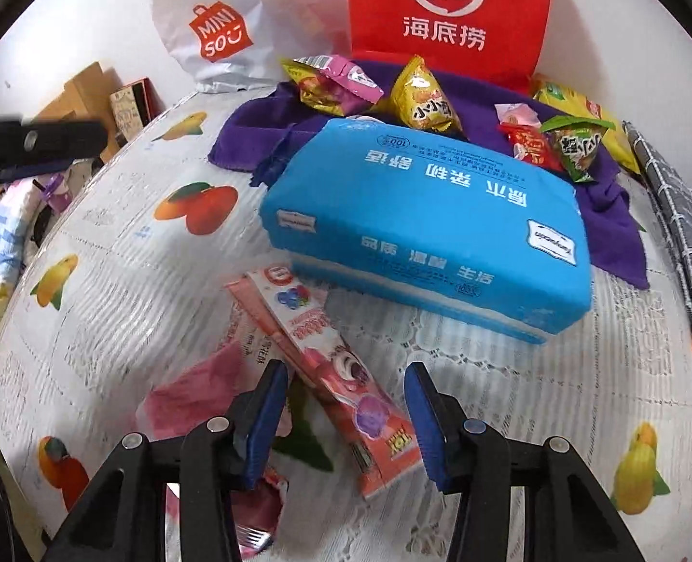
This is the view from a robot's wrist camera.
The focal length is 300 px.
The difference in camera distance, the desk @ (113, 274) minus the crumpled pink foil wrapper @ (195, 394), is eighty-eight millimetres.
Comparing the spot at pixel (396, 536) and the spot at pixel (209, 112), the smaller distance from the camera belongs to the spot at pixel (396, 536).
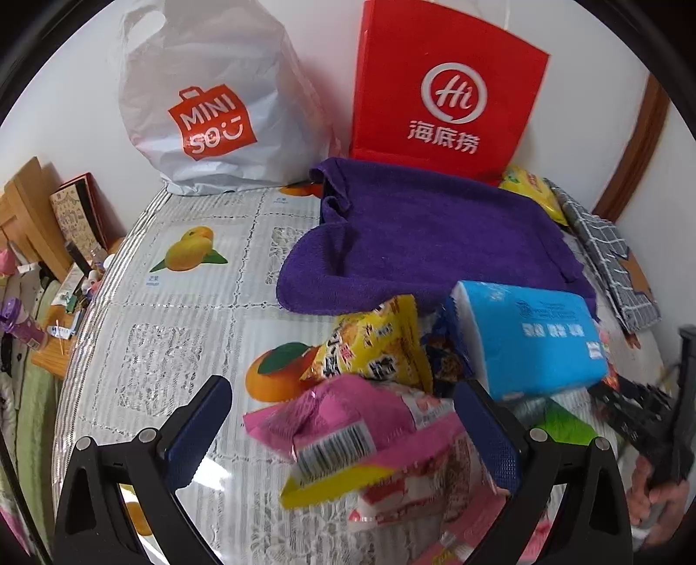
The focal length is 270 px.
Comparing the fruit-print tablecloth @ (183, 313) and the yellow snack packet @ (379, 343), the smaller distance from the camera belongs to the yellow snack packet.
